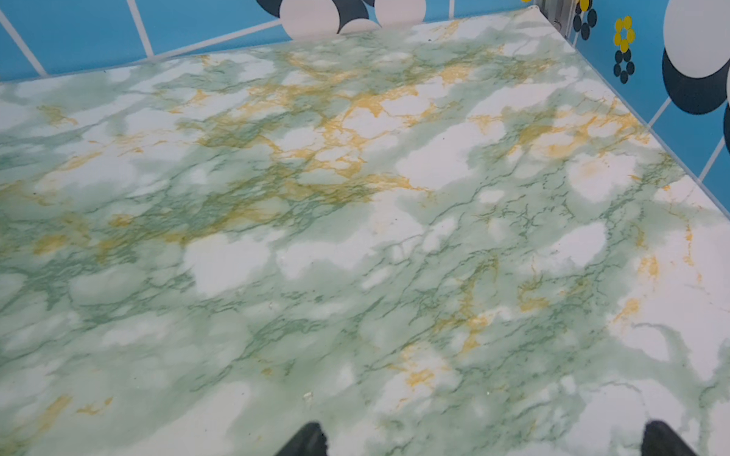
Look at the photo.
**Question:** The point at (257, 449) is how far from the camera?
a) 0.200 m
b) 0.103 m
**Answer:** a

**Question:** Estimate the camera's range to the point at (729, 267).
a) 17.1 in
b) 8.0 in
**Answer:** b

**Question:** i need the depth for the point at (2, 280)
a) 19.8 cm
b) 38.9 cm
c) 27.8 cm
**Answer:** c

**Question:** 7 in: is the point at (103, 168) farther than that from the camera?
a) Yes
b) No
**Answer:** a

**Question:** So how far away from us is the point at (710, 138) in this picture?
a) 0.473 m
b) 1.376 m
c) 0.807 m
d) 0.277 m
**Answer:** d

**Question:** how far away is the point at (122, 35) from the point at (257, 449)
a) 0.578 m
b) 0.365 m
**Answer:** b

